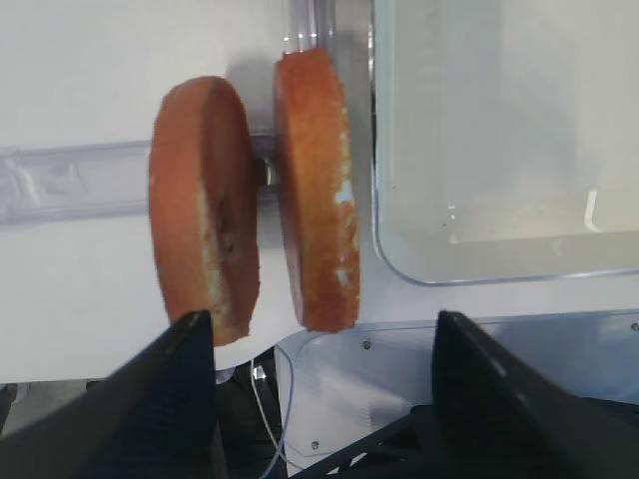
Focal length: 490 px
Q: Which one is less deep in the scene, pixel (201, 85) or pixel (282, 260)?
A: Pixel (201, 85).
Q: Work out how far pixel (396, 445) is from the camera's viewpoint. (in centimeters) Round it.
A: 44 cm.
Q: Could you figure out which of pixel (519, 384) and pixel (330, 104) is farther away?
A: Pixel (330, 104).
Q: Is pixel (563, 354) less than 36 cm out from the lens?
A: No.
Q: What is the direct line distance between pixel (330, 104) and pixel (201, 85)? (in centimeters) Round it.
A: 5 cm.
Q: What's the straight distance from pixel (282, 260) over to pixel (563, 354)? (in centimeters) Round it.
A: 41 cm.
